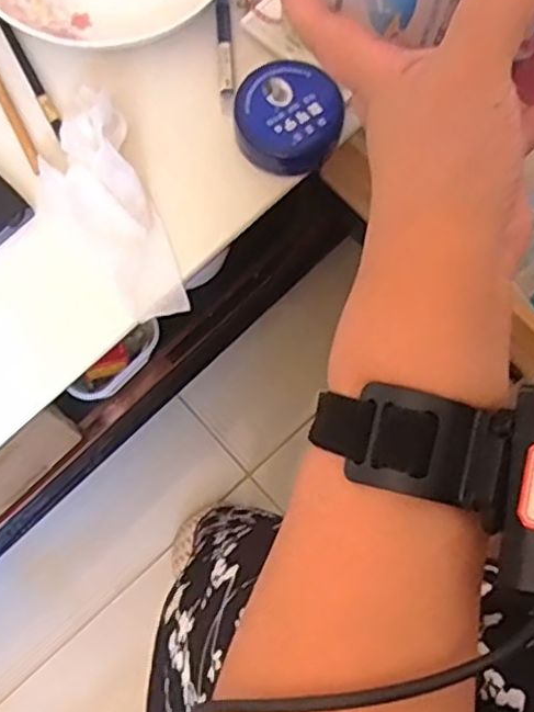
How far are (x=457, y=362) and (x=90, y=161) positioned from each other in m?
0.272

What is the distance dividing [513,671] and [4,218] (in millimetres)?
366

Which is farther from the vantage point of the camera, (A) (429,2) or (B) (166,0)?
(B) (166,0)

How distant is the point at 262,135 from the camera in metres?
0.434

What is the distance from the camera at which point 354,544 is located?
0.250 m

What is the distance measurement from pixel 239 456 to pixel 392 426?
611 millimetres

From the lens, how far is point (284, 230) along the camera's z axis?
67.0cm

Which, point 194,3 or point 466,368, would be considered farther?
point 194,3

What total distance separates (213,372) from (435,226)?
0.625 m

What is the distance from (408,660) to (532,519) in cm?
6.3

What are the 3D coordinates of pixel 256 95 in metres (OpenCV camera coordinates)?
(-0.007, -0.157, 0.437)

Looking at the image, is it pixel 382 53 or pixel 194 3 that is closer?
pixel 382 53

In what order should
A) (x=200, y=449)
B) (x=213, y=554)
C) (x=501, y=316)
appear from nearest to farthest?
(x=501, y=316) < (x=213, y=554) < (x=200, y=449)

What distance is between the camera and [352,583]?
0.811 ft

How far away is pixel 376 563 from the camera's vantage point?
0.248m

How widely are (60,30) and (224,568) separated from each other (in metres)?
0.351

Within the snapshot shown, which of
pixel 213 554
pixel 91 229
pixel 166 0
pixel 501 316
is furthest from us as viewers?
pixel 166 0

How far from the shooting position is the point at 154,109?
0.462 meters

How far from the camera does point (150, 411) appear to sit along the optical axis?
0.696m

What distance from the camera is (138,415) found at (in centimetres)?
69.1

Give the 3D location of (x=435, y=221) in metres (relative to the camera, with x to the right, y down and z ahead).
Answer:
(0.056, -0.044, 0.239)

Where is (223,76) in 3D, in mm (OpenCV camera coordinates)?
(-29, -181, 469)

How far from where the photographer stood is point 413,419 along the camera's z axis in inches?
9.62
